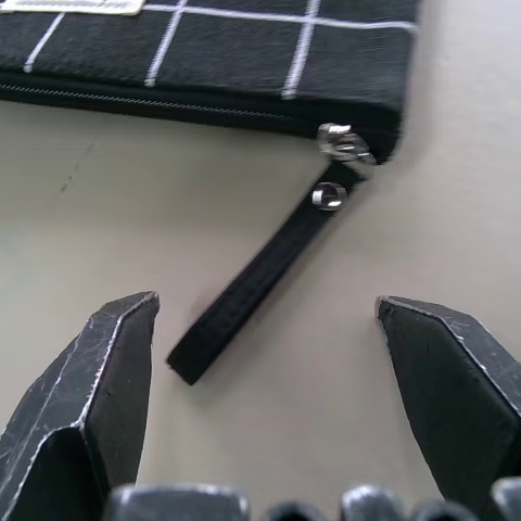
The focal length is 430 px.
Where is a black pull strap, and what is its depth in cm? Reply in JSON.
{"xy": [225, 317], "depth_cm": 11.7}
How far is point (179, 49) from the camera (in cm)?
12.7
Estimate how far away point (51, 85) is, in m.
0.14
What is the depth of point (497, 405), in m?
0.06
